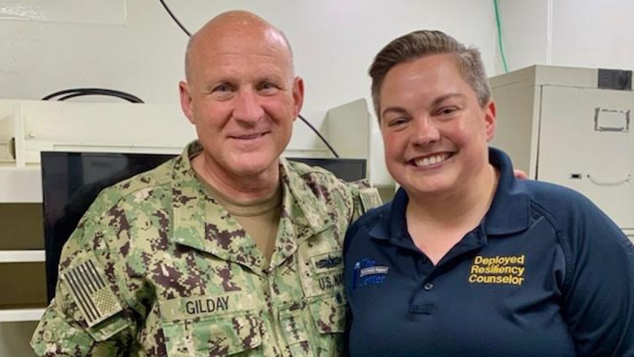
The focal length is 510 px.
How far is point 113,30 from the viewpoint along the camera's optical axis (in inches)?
78.0

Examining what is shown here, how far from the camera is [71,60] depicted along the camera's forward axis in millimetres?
1941

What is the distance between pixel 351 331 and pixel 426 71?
533mm

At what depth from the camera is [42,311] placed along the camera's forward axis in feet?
4.60

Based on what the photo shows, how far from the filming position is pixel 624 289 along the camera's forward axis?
2.76ft

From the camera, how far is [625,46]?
177 centimetres

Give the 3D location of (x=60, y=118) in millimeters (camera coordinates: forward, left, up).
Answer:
(1749, 881, 208)

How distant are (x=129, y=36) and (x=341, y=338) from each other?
1490 millimetres

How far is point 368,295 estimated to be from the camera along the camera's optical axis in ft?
3.33

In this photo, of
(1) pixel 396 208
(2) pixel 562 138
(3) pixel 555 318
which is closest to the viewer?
(3) pixel 555 318

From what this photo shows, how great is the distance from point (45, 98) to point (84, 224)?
1.04 metres

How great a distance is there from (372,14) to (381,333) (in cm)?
168

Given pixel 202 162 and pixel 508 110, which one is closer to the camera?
pixel 202 162

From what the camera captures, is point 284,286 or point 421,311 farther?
point 284,286

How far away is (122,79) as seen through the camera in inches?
78.9

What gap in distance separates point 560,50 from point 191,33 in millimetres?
1521

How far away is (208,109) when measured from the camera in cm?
105

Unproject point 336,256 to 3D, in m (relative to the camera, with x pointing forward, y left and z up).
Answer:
(1.18, -0.04, -0.18)

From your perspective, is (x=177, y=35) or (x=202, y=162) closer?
(x=202, y=162)

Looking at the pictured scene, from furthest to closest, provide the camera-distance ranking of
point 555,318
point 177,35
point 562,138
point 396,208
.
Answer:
point 177,35, point 562,138, point 396,208, point 555,318

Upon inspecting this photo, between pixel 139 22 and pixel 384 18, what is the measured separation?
106 cm

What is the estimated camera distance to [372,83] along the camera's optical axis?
1.06 metres

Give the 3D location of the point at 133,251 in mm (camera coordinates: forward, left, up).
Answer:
(1009, 360, -143)
